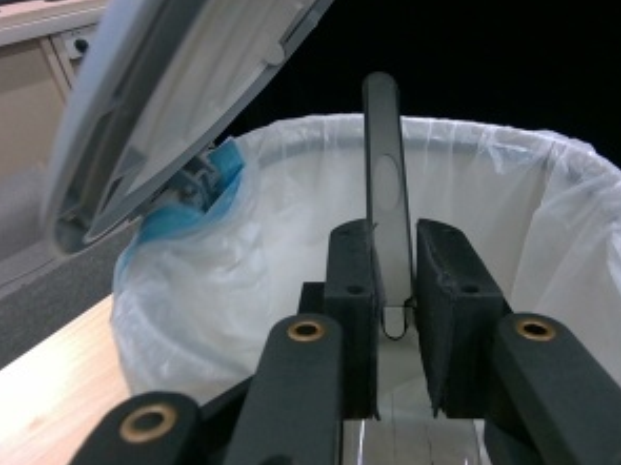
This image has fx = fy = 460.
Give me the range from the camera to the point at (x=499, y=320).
72 mm

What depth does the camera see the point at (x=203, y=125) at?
220 mm

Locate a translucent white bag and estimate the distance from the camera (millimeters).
(x=586, y=247), 196 mm

